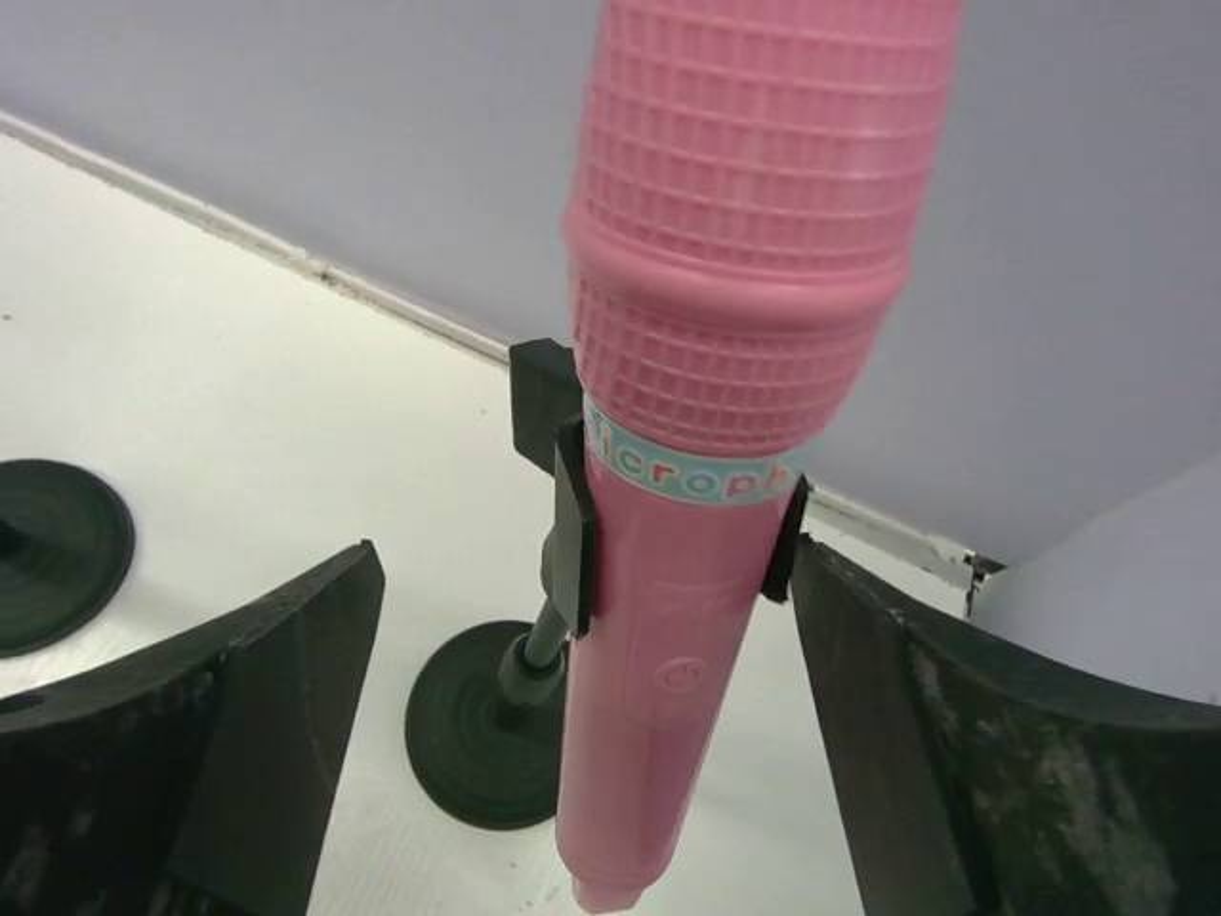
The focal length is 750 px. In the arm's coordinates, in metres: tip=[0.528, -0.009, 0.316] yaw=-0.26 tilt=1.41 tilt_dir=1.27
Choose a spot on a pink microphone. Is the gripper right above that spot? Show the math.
Pink microphone: pixel (760, 134)
Where the gripper would land: (585, 561)
Error right in the image ≈ 0.001 m
Error up in the image ≈ 0.011 m
Image right, in the arm's axes = (cos(yaw), sin(yaw)) = (cos(-0.26), sin(-0.26)) = (0.966, -0.257)
Image up, in the arm's axes = (-sin(yaw), cos(yaw)) = (0.257, 0.966)
Move = error right * image right + error up * image up = 0.001 * (0.966, -0.257) + 0.011 * (0.257, 0.966) = (0.004, 0.010) m
New position = tip + move = (0.528, -0.009) + (0.004, 0.010) = (0.532, 0.001) m
Distance to move = sqrt(0.004^2 + 0.010^2) = 0.011 m
Lined up (within 0.02 m)? 0.011 < 0.02, so yes
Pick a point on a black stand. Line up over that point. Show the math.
Black stand: pixel (65, 525)
Where the gripper would land: (585, 561)
Error right in the image ≈ -0.232 m
Error up in the image ≈ 0.116 m
Image right, in the arm's axes = (cos(yaw), sin(yaw)) = (cos(-0.26), sin(-0.26)) = (0.966, -0.257)
Image up, in the arm's axes = (-sin(yaw), cos(yaw)) = (0.257, 0.966)
Move = error right * image right + error up * image up = -0.232 * (0.966, -0.257) + 0.116 * (0.257, 0.966) = (-0.194, 0.172) m
New position = tip + move = (0.528, -0.009) + (-0.194, 0.172) = (0.334, 0.163) m
Distance to move = sqrt((-0.194)^2 + 0.172^2) = 0.259 m
Lined up before the move (within 0.02 m)? 0.259 >= 0.02, so no
